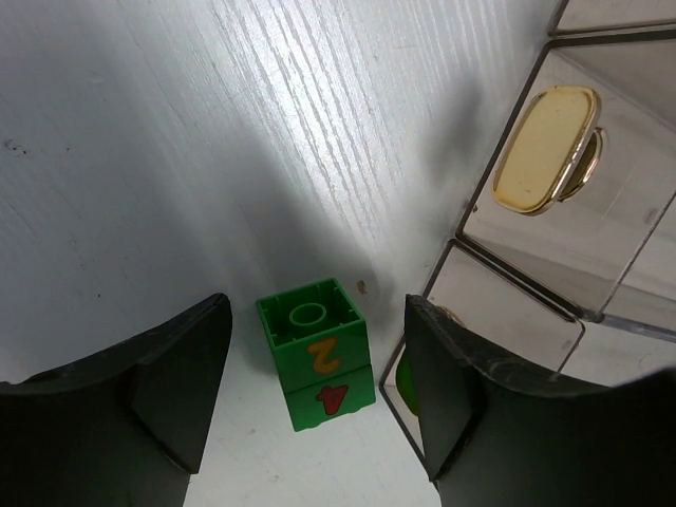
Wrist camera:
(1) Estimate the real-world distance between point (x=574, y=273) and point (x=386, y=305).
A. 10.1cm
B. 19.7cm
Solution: A.
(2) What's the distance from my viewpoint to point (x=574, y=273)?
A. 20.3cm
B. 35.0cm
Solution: A.
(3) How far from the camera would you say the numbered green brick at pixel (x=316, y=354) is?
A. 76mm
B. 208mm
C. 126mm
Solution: C.
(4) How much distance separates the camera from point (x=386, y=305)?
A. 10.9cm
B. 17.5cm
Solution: B.
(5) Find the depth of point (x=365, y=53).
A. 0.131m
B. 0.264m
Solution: A.
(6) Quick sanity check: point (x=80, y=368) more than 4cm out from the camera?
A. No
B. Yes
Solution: B.
